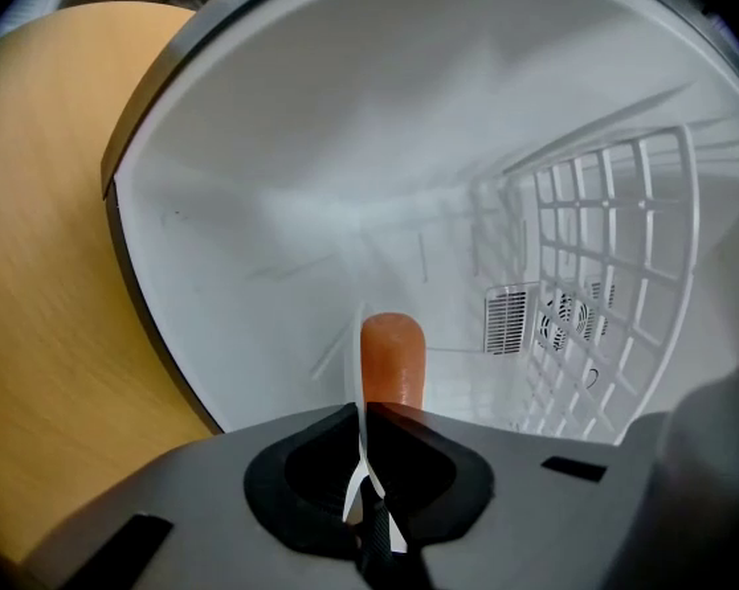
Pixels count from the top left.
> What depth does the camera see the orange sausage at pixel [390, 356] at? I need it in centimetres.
About 11.9cm from the camera.
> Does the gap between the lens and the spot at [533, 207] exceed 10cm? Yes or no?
Yes
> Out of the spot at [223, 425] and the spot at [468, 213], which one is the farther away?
The spot at [468, 213] is the more distant one.
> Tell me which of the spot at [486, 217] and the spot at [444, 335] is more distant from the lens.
The spot at [444, 335] is the farther one.
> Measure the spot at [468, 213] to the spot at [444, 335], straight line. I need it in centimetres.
Roughly 14.8cm.
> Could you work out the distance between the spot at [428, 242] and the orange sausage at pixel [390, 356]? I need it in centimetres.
They're about 14.3cm apart.
